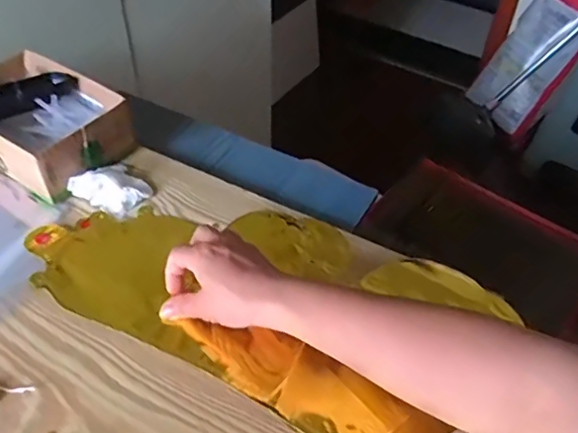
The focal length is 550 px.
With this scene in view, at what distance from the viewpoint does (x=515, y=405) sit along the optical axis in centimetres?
35.7

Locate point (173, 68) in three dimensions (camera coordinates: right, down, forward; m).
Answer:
(-0.345, -0.443, 1.657)

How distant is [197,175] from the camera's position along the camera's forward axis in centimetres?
63.7

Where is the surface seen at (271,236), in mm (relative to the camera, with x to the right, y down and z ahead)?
(-18, 21, 561)

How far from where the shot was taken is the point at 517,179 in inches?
77.83

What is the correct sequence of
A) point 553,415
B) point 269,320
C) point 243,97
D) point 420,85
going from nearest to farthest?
point 553,415 < point 269,320 < point 243,97 < point 420,85

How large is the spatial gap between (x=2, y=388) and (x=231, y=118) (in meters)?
1.353

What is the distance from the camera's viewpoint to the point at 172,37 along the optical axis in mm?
1611

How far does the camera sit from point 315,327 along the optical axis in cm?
42.2

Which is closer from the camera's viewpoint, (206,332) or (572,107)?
(206,332)

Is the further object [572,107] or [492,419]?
[572,107]

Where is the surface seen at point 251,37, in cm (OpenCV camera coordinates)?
(-10.8, -52.0, 160.3)

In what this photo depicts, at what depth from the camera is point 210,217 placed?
592 millimetres

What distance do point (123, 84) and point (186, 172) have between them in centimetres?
44.6

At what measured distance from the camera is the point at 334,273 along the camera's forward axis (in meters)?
0.549

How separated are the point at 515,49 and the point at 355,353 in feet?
6.257

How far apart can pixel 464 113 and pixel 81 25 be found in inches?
56.43

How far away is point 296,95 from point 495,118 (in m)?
0.797

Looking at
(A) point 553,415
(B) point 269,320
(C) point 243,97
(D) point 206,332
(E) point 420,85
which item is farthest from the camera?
(E) point 420,85

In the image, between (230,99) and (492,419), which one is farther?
(230,99)

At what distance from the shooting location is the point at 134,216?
0.590 metres

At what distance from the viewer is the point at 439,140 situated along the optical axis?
82.35 inches

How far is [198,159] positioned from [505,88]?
5.007 feet
